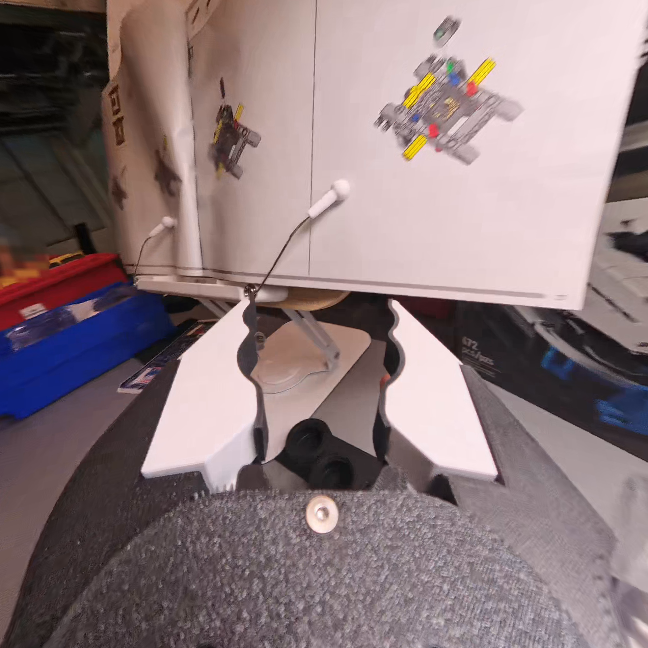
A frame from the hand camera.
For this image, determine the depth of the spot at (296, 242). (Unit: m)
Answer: 0.164 meters
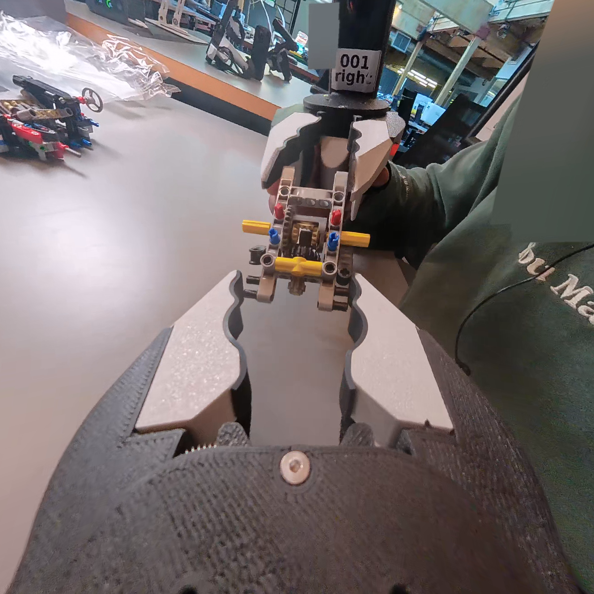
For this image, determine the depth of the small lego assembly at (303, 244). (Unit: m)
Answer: 0.141 meters
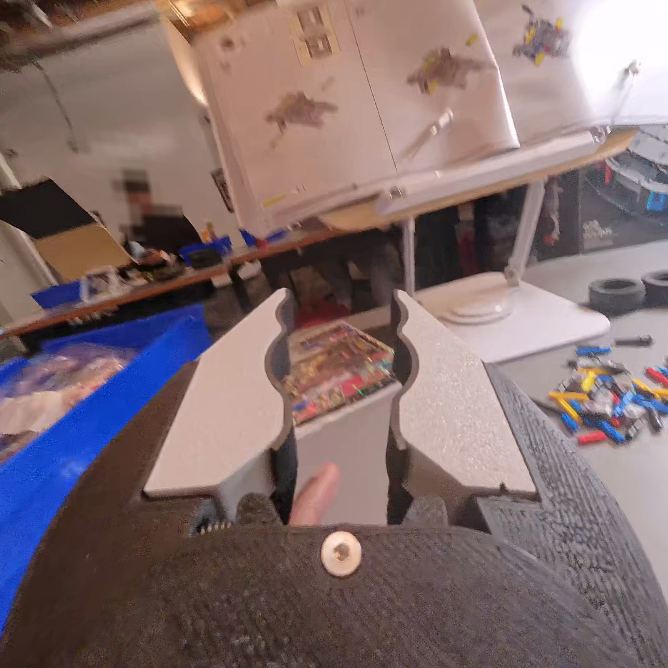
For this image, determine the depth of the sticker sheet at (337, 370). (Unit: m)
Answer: 0.371 meters
